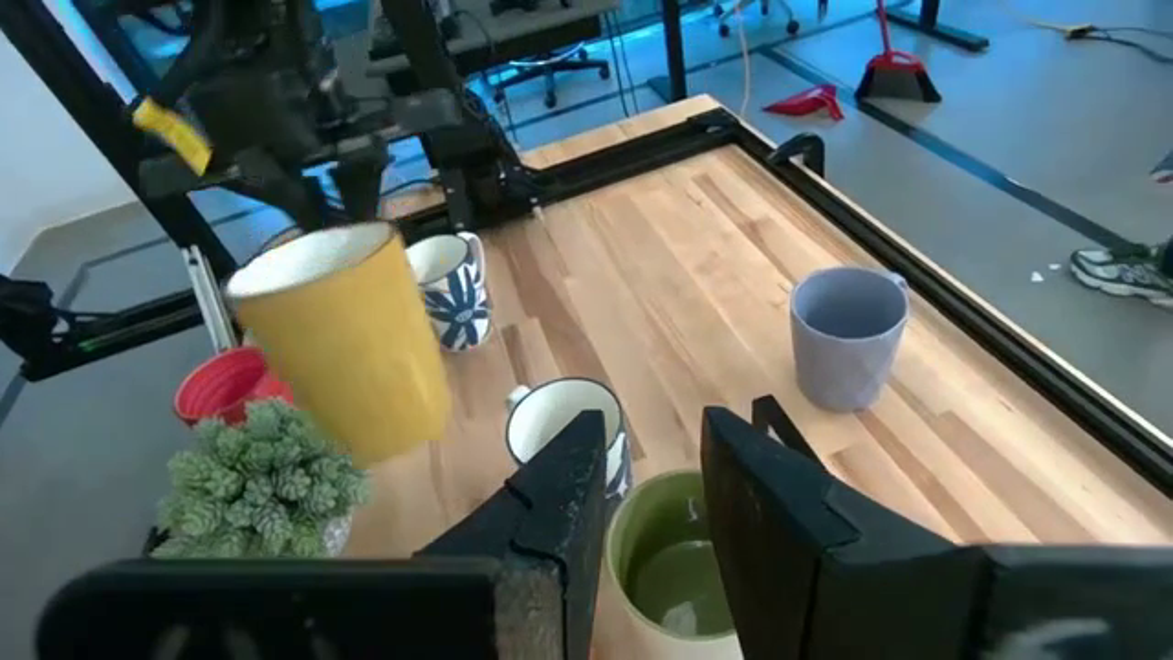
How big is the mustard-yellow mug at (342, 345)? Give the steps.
Real size ≈ 14.0 cm
Opposite edges: (303, 237), (383, 458)
Size in pixels = √((383 − 303)² + (458 − 237)²) = 235 px
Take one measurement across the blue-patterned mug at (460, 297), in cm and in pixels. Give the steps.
Real size ≈ 12.2 cm
Opposite edges: (440, 238), (477, 345)
Size in pixels = √((477 − 440)² + (345 − 238)²) = 113 px
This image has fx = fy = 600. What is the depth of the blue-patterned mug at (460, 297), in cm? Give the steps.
Distance from the camera = focal length × real size / size in pixels = 600 × 12.2 / 113 = 64.8 cm
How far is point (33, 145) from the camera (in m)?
2.98
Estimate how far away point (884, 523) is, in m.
0.06
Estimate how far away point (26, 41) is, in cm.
55.7
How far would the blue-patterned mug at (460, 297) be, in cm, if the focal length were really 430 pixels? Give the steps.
Distance from the camera = focal length × real size / size in pixels = 430 × 12.2 / 113 = 46.4 cm
